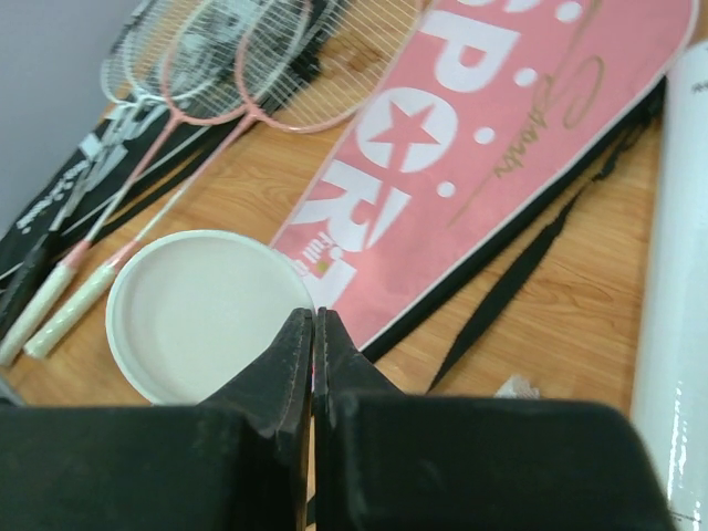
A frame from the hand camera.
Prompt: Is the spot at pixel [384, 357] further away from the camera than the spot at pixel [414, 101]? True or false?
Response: false

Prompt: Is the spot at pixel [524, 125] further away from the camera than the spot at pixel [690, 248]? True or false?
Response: true

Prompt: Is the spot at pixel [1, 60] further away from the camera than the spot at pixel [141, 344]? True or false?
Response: true

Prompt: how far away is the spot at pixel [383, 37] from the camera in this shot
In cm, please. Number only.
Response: 54.4

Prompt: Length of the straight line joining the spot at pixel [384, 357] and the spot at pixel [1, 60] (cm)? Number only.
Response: 69.2

